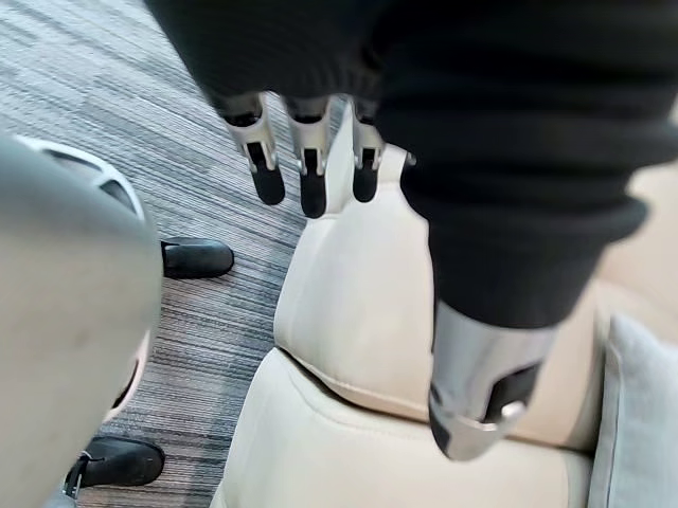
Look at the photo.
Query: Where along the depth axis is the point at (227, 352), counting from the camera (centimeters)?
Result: around 57.1cm
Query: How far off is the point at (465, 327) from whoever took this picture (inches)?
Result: around 2.6in
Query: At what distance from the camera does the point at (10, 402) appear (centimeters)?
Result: around 13.3cm
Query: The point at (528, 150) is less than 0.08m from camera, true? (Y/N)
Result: Y
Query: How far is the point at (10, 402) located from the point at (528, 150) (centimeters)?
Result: around 20.5cm
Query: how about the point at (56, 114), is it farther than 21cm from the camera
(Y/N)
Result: Y
